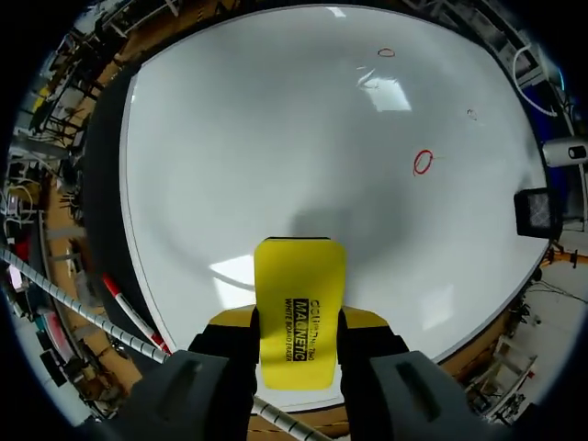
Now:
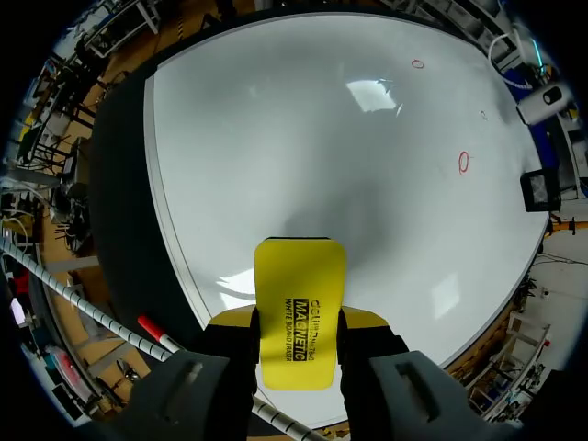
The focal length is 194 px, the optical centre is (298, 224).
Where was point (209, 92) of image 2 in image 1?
[168, 94]
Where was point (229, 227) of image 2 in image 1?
[160, 210]
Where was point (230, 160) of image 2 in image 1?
[168, 155]
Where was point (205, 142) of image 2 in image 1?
[156, 139]
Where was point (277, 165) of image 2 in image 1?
[198, 160]
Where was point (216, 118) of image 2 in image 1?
[167, 118]
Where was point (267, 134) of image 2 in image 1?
[197, 132]
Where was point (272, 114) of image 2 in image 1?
[205, 113]
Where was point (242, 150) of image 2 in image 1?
[177, 146]
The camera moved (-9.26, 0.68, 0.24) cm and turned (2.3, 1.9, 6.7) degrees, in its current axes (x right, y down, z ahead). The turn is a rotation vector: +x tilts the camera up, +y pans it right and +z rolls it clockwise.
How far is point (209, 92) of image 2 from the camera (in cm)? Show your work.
Match in image 1: (168, 94)
Lens distortion: too large to triangulate
Depth by eye: about 16.2 cm
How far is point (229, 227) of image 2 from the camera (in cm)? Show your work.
Match in image 1: (160, 210)
Lens distortion: too large to triangulate
Depth by eye: about 16.1 cm
